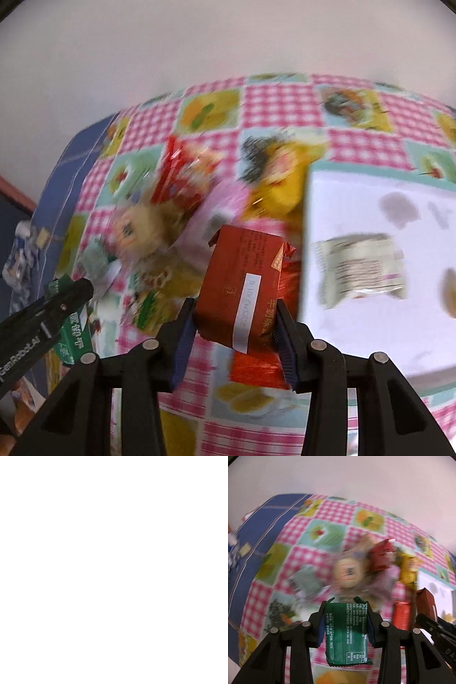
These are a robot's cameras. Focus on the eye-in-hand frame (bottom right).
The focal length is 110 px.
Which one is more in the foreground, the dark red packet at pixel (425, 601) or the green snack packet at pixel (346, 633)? the green snack packet
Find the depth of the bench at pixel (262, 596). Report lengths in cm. 19.1 cm
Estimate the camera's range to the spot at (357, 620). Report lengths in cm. 9.0 cm
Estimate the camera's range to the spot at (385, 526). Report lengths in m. 0.346 m
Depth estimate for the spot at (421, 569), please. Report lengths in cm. 26.6 cm
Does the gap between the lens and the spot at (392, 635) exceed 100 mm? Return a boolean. false
